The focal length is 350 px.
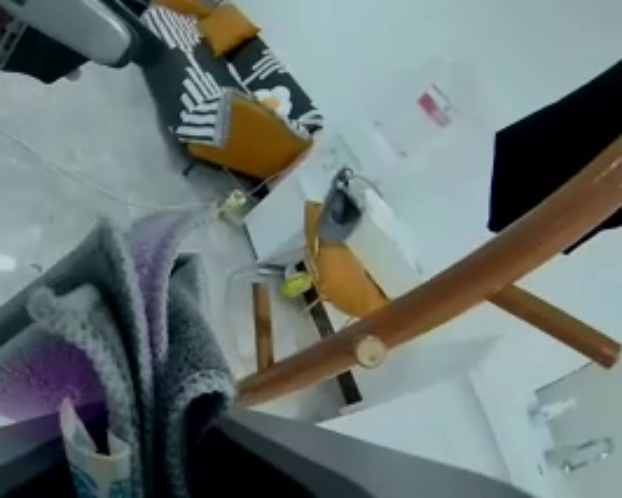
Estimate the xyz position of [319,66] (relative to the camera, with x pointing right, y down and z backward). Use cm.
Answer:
(10.3, -109.5, -208.2)

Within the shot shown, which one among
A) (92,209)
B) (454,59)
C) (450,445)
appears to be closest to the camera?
(450,445)

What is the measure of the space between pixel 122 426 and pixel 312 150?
206.0cm

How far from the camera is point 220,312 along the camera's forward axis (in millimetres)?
1494

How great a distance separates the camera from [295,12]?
7.249 ft

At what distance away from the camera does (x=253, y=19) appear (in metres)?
2.425

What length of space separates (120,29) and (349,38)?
2.171m

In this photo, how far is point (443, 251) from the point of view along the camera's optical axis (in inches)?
64.27

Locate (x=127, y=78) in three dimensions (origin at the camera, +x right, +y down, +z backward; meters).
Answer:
(-1.100, -1.118, -1.901)

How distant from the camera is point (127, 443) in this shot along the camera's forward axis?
2.61 inches

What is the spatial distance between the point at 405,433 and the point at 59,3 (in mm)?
1334

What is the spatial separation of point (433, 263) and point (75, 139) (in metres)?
1.711

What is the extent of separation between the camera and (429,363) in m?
1.599

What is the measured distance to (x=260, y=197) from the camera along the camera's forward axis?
2.118 m

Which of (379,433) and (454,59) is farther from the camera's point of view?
(454,59)

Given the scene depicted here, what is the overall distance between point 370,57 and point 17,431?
2.172m

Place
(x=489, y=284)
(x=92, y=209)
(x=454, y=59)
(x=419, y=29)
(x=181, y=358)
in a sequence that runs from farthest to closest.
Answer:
(x=419, y=29) > (x=454, y=59) > (x=92, y=209) > (x=489, y=284) > (x=181, y=358)

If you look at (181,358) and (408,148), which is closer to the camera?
(181,358)

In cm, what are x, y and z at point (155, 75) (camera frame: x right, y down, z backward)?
(-92.5, -112.9, -196.4)

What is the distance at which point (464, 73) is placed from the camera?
1.443 m

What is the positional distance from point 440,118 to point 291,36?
1295 mm

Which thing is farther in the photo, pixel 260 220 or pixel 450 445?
pixel 260 220

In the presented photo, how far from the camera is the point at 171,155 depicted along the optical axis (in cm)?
180.0
